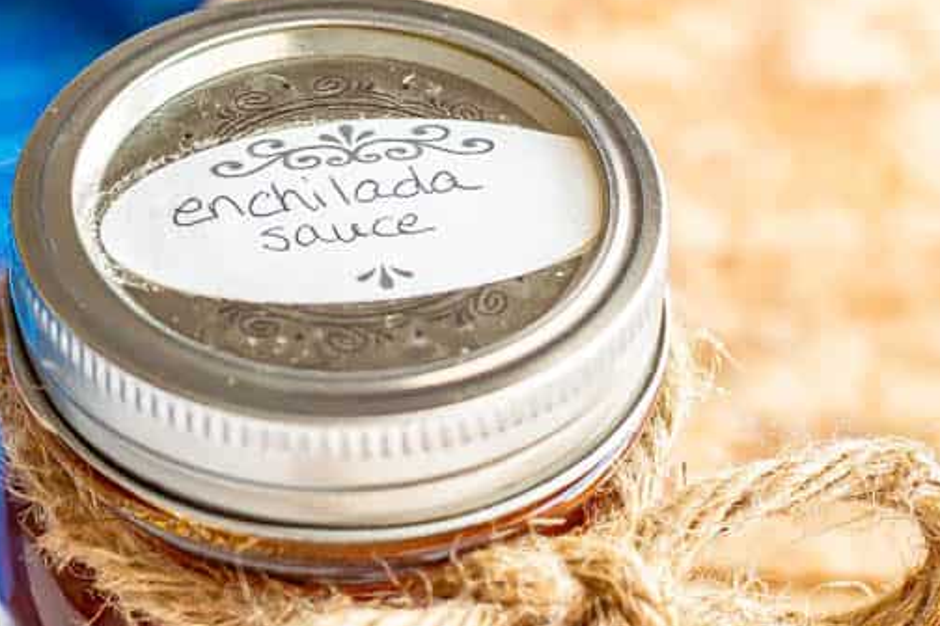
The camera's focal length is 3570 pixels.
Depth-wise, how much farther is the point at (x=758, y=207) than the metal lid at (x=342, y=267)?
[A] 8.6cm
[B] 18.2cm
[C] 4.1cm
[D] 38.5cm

[B]

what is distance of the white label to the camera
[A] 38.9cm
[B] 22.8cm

[A]

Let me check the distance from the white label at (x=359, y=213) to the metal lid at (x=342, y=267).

0.9cm

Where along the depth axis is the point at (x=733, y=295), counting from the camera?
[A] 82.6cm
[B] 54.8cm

[B]

